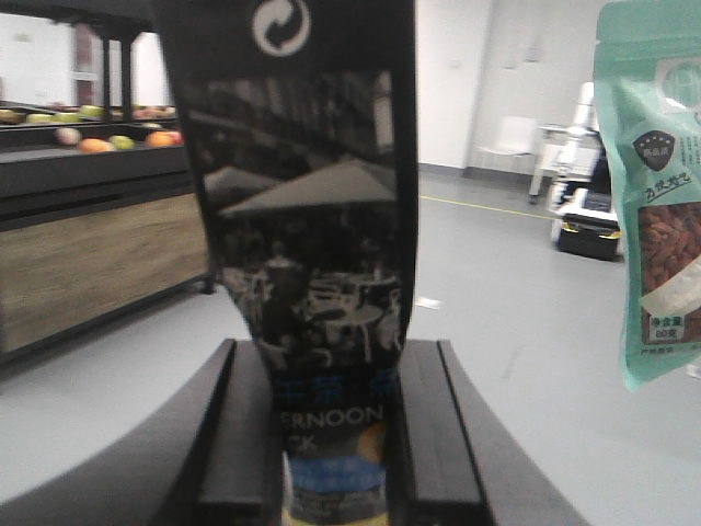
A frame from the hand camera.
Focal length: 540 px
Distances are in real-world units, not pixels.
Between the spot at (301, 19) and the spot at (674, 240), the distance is 0.267 metres.
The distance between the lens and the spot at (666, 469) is 1.593 metres.
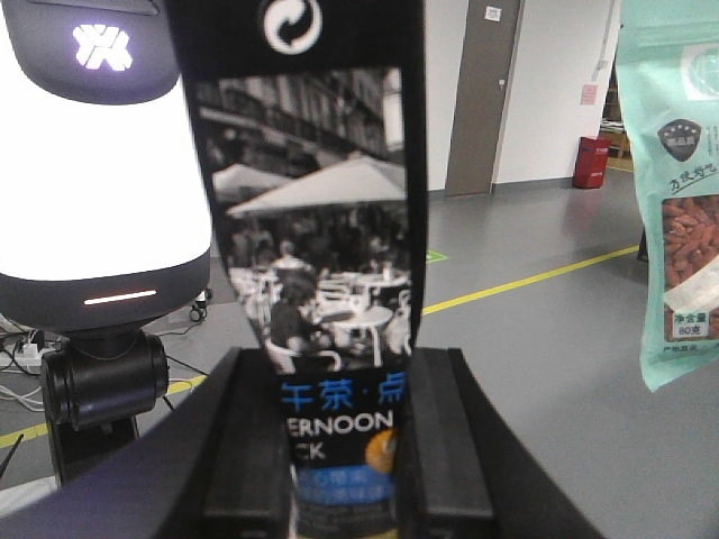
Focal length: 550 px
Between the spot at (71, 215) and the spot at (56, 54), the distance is 0.157 metres.
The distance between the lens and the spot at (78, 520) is 0.062 metres.
